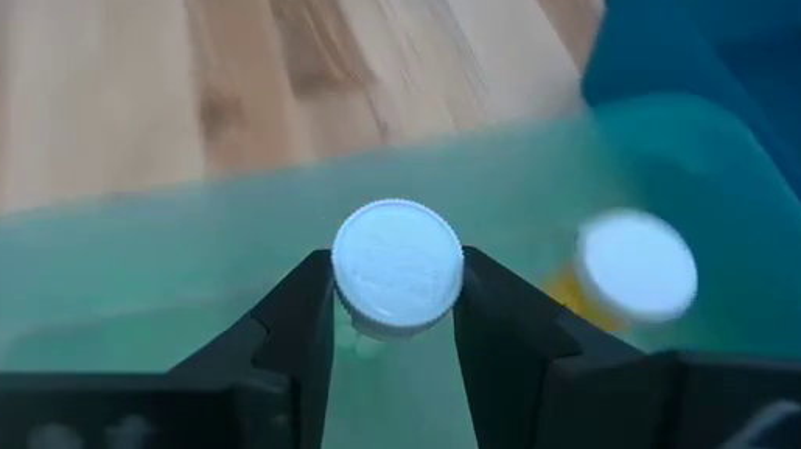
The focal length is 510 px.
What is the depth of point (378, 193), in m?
0.22
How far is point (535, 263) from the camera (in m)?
0.20
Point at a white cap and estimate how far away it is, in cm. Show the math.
Position in the image: (395, 247)
Edge pixels: (386, 201), (412, 333)
Size in pixels = sqrt((412 - 386)^2 + (333 - 201)^2) = 135 px
Actual size ≈ 2.8 cm
Depth = focal length * actual size / size in pixels = 510 * 2.8 / 135 = 10.6 cm
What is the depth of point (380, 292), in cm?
9.9
